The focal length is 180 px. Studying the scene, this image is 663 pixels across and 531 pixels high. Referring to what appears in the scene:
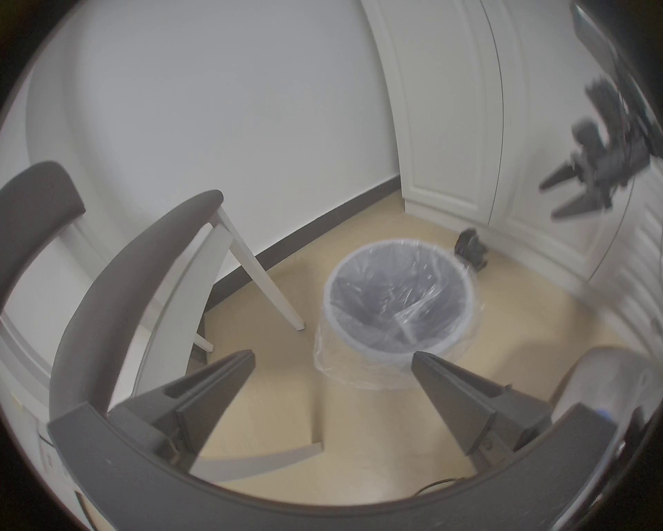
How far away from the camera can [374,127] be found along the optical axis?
72.8cm

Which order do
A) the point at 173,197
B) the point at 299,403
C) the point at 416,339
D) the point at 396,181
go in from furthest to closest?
the point at 396,181
the point at 173,197
the point at 299,403
the point at 416,339

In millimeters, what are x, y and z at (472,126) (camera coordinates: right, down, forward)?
(406, -403, 343)

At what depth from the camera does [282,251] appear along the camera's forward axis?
2.644ft

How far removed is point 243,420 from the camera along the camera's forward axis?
1.163 ft

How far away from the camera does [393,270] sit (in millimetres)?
355

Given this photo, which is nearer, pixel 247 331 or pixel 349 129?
pixel 247 331

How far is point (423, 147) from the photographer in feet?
1.732

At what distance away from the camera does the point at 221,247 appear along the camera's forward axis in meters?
0.249

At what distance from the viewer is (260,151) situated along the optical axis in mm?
552

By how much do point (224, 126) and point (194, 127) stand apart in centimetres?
9.9

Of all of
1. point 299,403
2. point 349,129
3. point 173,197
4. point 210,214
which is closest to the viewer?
point 210,214

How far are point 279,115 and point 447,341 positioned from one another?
0.793 m

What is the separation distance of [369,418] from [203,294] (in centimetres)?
40.4

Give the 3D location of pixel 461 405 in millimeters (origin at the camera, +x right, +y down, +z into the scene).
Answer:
(47, 51, 45)

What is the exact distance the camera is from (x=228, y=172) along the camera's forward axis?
52.9cm

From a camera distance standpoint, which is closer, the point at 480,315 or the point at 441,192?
the point at 480,315

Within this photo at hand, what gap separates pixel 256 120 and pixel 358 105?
1.533 feet

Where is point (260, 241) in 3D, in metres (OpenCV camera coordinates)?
(-0.304, -0.105, 0.724)

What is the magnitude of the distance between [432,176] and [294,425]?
35.02 inches

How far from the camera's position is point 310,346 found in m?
0.479

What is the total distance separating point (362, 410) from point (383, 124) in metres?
1.143

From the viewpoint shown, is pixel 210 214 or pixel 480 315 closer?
pixel 210 214
